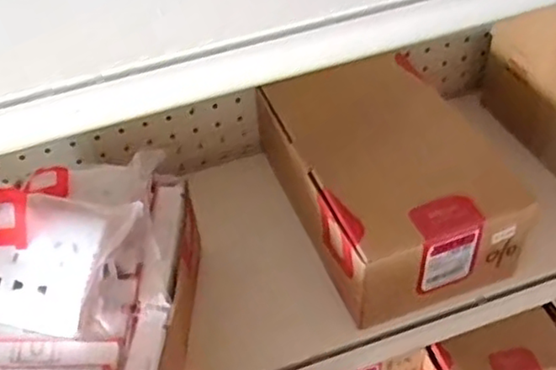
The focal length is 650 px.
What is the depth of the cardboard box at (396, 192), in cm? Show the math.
Opposite edges: (340, 66), (462, 293)
Actual span ≈ 24.7 cm
Span in the image = √((462 - 340)² + (293 - 66)²) = 258 px
Distance = focal length × actual span / span in the image = 650 × 24.7 / 258 = 62.2 cm
